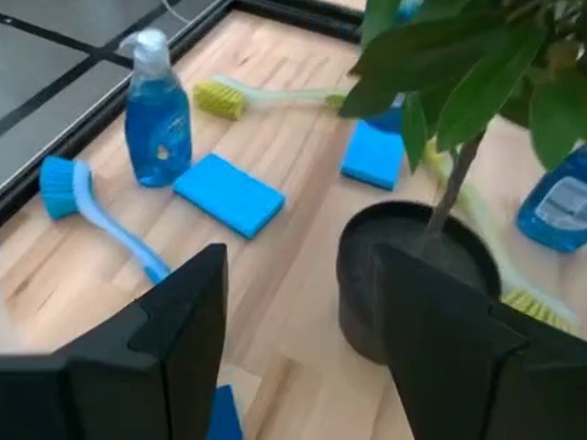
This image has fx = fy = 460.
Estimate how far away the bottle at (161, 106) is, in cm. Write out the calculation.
Real span ≈ 5.9 cm
Opposite edges: (125, 109), (187, 105)
Apparent span = √((187 − 125)² + (109 − 105)²) = 62 px
Distance = focal length × real span ÷ apparent span = 460 × 5.9 ÷ 62 = 43.8 cm
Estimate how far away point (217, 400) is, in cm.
35.0
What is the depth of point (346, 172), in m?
0.527
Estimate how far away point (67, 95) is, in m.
1.930
